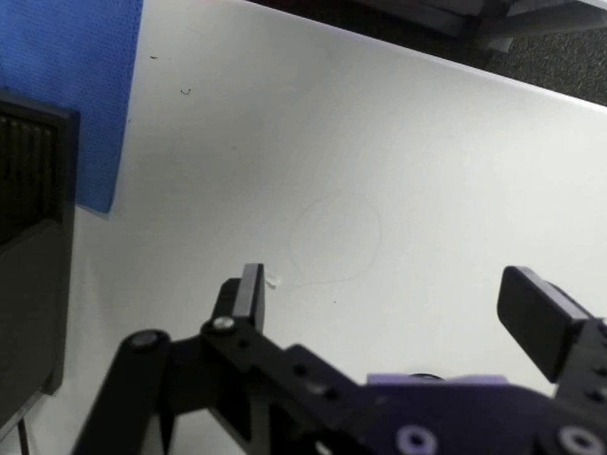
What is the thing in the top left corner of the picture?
A blue cloth
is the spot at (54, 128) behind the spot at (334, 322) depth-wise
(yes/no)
No.
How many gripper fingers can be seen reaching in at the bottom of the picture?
Two
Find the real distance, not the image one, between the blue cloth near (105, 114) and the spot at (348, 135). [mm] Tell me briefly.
Somewhere around 213 mm.
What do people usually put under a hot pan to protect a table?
A trivet
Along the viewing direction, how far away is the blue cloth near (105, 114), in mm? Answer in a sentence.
It's about 377 mm away.
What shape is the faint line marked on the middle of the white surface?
It is roughly a circle.
